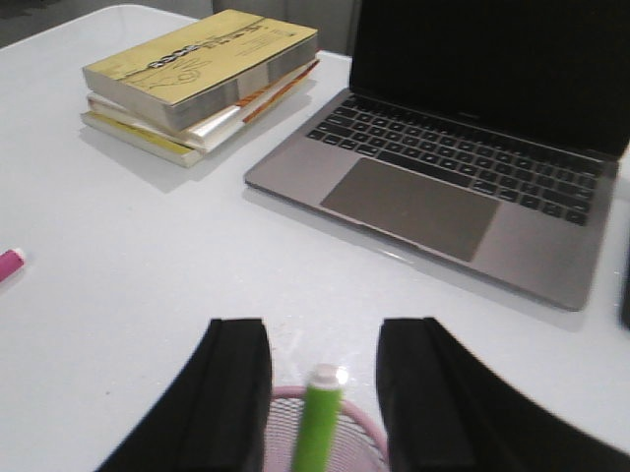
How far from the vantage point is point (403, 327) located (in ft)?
0.355

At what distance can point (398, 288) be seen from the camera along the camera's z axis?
37.0 cm

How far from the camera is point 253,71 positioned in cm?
49.6

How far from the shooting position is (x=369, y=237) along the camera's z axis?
40.9cm

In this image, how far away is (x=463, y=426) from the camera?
7.8cm

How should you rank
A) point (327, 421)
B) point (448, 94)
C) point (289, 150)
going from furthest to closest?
point (448, 94) > point (289, 150) > point (327, 421)

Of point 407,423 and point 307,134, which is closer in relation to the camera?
point 407,423

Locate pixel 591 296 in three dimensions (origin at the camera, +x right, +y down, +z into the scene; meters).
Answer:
(0.209, 0.054, 0.366)

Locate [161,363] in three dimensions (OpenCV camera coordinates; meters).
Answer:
(-0.100, 0.092, 0.324)

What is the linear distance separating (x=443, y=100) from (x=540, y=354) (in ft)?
0.993

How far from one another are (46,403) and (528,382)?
305 millimetres

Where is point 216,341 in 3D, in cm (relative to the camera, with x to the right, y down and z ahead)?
(-2.0, 2.4, 10.1)

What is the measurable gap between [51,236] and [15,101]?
260 millimetres

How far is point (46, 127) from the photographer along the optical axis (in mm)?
533

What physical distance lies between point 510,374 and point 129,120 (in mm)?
416

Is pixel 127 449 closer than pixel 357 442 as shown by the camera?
Yes

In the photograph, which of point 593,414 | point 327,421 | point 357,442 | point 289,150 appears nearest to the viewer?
point 327,421

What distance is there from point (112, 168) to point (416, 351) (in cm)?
44.6

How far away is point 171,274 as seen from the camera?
1.245ft

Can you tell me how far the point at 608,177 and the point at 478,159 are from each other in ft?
0.385

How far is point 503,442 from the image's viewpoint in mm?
68

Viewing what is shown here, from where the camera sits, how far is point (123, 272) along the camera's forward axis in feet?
1.250

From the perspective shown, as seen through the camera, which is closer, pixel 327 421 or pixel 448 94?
pixel 327 421
